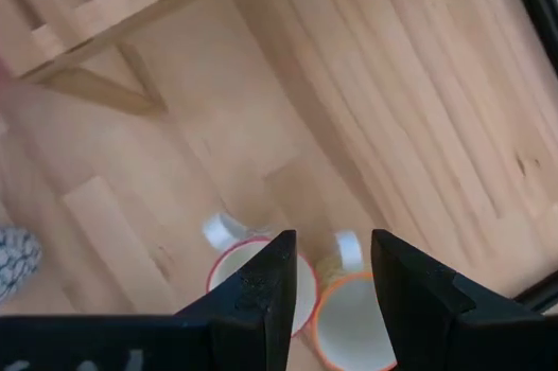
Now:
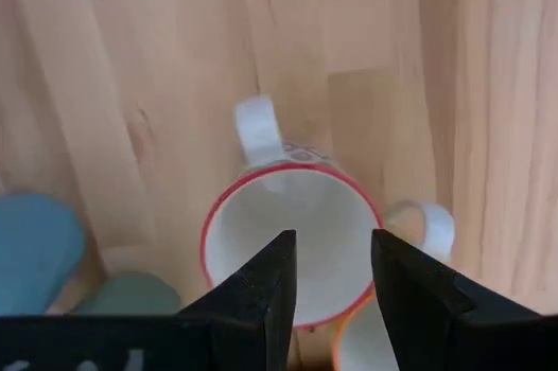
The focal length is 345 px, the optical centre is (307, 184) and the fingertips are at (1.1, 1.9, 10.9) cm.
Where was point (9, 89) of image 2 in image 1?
[79, 267]
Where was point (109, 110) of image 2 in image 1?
[141, 256]
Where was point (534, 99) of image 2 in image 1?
[401, 129]
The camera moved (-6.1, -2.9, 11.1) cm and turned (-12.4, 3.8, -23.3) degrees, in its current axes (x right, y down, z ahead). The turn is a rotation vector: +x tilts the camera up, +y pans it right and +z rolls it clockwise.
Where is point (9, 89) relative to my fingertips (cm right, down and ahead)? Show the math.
Match in image 1: (79, 267)
Lens distortion: small
Without the rotation = (79, 267) rotated by (12.4, -3.8, 23.3) degrees = (45, 89)
Disparity in x = 45 - 9 = 36 px
Pixels from centre = 45 - 307 = -262 px
Depth = (focal length · move right - pixels from centre · move ahead) / disparity = (345 · (-6.1) - (-262) · 11.1) / 36 = (-2104.5 - (-2908.2)) / 36 = 803.7 / 36 = 22.3 cm
Right of the camera ≈ -19.5 cm
Down from the camera ≈ -6.2 cm
From the fingertips = (right, down, depth) - fingertips = (-19.5, -6.2, 22.3) - (1.1, 1.9, 10.9) = (-20.6, -8.1, 11.4) cm
Between the fingers? no
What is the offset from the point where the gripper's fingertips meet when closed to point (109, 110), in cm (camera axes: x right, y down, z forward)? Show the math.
Match in image 1: (141, 256)
Lens distortion: small
Without the rotation = (141, 256) rotated by (12.4, -3.8, 23.3) degrees = (112, 105)
Disparity in y = 105 - 110 = -5 px, too small to triangulate
Depth ≈ 22.9 cm
Right of the camera ≈ -13.3 cm
Down from the camera ≈ -5.0 cm
From the fingertips = (right, down, depth) - fingertips = (-13.3, -5.0, 22.9) - (1.1, 1.9, 10.9) = (-14.4, -6.9, 12.0) cm
Between the fingers? no
